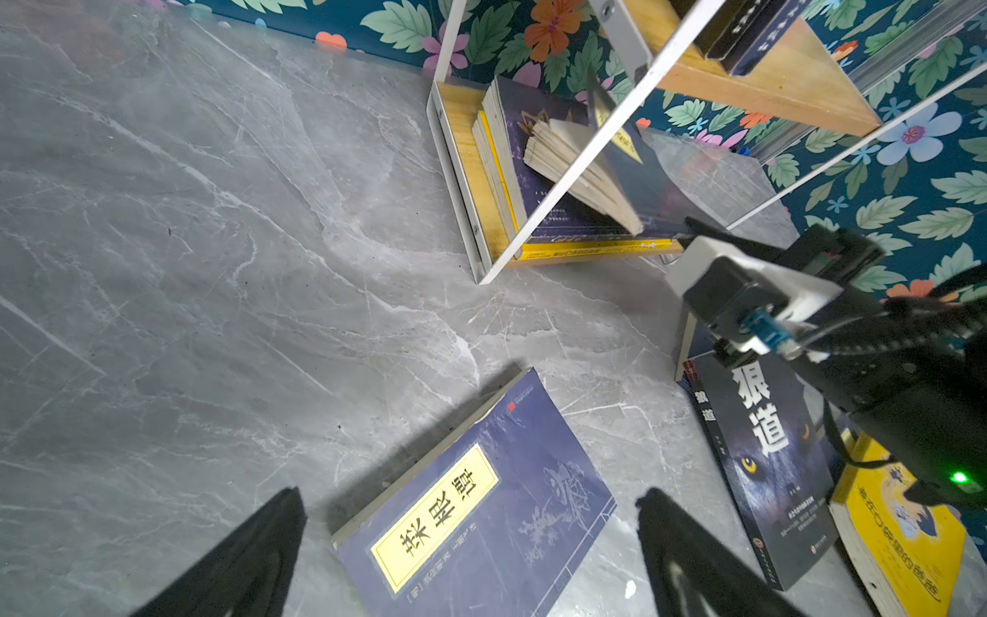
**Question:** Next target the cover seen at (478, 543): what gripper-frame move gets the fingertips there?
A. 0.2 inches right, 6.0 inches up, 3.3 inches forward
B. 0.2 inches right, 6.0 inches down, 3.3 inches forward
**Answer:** B. 0.2 inches right, 6.0 inches down, 3.3 inches forward

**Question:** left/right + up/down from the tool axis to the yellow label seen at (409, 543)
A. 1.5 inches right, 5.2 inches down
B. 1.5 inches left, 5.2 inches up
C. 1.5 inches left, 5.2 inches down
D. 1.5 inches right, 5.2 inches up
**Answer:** C. 1.5 inches left, 5.2 inches down

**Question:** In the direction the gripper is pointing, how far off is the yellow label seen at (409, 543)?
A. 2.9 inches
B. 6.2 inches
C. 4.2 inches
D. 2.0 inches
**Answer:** A. 2.9 inches

